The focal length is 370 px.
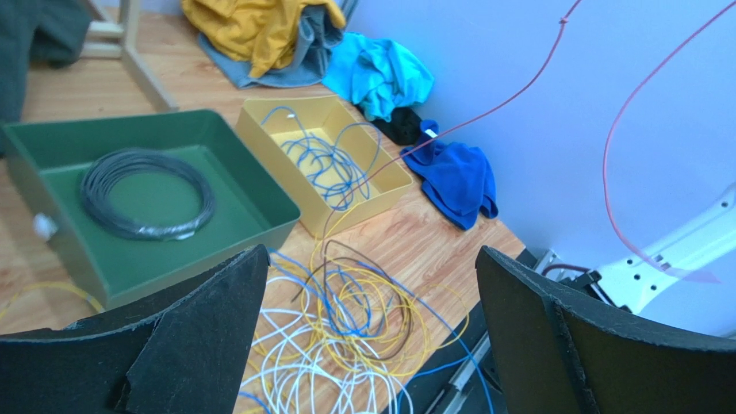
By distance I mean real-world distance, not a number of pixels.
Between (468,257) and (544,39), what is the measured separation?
0.42 meters

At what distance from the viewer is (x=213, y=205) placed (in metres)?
0.41

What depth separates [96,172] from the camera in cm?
36.9

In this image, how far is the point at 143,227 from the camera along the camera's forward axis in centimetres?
35.5

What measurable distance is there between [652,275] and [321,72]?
0.64m

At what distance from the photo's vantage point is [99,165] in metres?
0.38

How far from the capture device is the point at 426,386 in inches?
16.37

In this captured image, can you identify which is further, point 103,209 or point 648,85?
point 648,85

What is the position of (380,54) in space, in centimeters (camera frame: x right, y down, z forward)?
(1.4, -31.2, 74.8)

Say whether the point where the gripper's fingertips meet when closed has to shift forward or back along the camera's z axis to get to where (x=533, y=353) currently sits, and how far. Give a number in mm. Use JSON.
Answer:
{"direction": "back", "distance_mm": 53}

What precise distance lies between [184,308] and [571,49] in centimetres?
76.2

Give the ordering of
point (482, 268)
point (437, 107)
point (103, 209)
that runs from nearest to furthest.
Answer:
point (482, 268) < point (103, 209) < point (437, 107)

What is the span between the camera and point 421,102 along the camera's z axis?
0.80 metres

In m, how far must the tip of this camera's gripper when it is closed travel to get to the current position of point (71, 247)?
0.27

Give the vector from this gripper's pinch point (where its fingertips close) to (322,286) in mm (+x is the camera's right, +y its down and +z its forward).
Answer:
(-57, 67, 278)

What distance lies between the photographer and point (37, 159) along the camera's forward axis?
342 mm

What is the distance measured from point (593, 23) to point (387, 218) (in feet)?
1.60

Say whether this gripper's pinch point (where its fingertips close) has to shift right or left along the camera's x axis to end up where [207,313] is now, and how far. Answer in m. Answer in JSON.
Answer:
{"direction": "left", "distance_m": 0.042}

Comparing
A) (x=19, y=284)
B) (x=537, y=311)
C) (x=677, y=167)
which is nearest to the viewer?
(x=537, y=311)

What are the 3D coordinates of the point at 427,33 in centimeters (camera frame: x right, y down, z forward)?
(11.8, -38.5, 80.9)

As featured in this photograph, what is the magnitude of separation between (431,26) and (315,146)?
41.6 centimetres

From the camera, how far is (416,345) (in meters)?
0.44

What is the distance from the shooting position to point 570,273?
0.75 meters

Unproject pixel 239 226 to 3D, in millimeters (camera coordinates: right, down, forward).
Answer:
(-153, 18, 427)

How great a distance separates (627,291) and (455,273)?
22.2cm

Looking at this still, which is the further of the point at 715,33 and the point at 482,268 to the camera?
the point at 715,33

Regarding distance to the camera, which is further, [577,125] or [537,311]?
[577,125]
